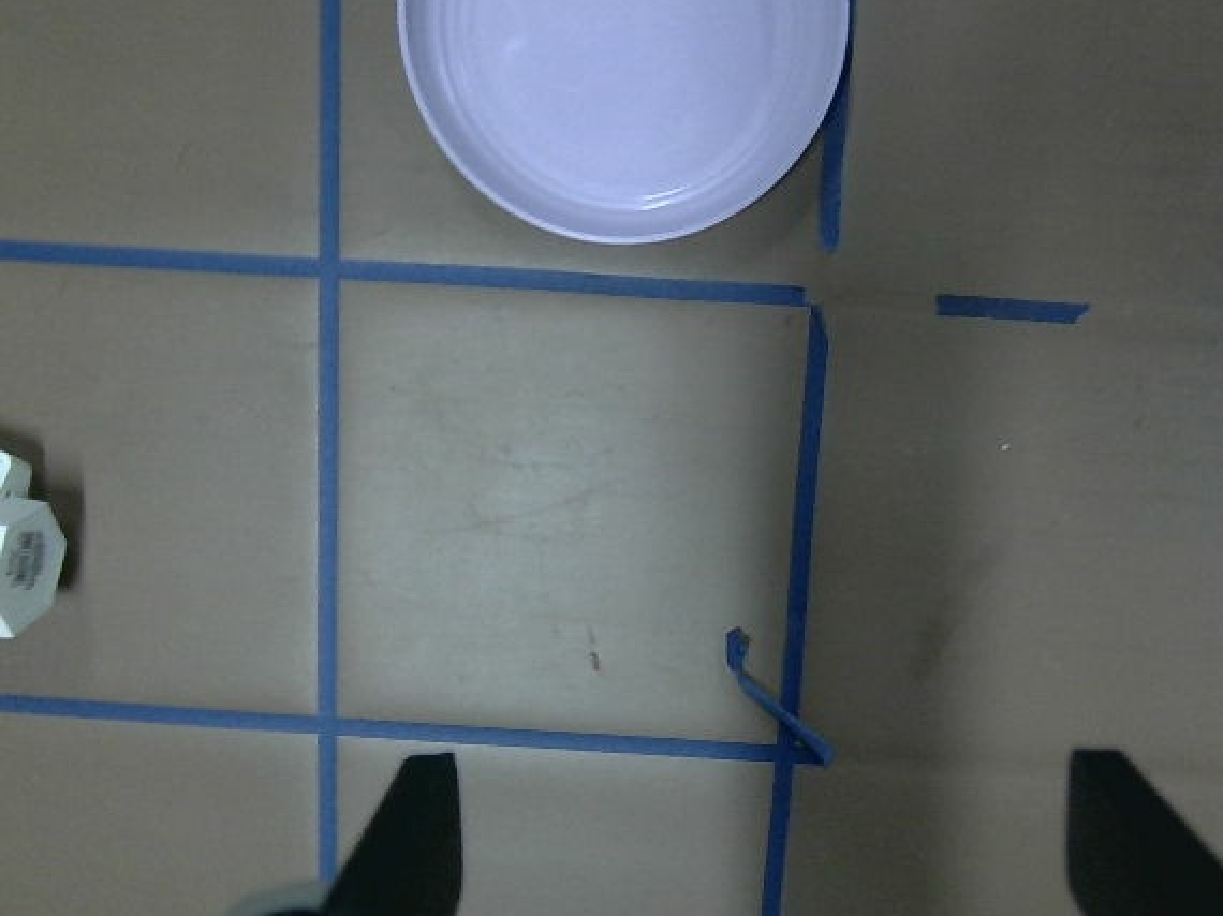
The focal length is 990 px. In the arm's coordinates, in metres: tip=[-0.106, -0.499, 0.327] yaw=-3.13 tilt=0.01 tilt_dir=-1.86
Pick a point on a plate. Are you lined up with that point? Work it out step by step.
Plate: at (623, 52)
Where the gripper would land: (721, 446)
Offset right in the picture: about -0.042 m
Offset up in the picture: about 0.190 m
Picture right, in the arm's axes = (cos(yaw), sin(yaw)) = (cos(-3.13), sin(-3.13)) = (-1.000, -0.012)
Picture up, in the arm's axes = (-sin(yaw), cos(yaw)) = (0.012, -1.000)
Move = offset right * picture right + offset up * picture up = -0.042 * (-1.000, -0.012) + 0.190 * (0.012, -1.000) = (0.044, -0.189) m
Goal = tip + move = (-0.106, -0.499) + (0.044, -0.189) = (-0.062, -0.688) m
Length of the move = sqrt(0.044^2 + (-0.189)^2) = 0.194 m
Lined up (within 0.02 m)? 0.194 >= 0.02, so no
